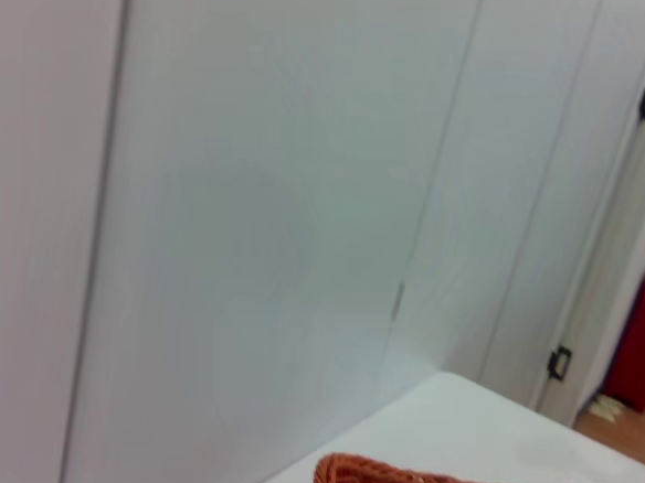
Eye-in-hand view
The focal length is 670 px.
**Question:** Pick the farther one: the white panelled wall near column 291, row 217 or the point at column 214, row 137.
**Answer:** The white panelled wall near column 291, row 217

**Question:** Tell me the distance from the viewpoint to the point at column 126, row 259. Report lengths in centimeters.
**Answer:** 38.9 cm

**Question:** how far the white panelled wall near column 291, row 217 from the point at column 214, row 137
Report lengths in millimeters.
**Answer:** 115 mm

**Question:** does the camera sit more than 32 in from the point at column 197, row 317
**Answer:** Nope

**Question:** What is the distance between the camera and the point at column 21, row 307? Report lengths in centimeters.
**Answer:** 34.4 cm

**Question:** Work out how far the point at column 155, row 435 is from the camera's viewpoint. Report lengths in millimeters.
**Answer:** 469 mm

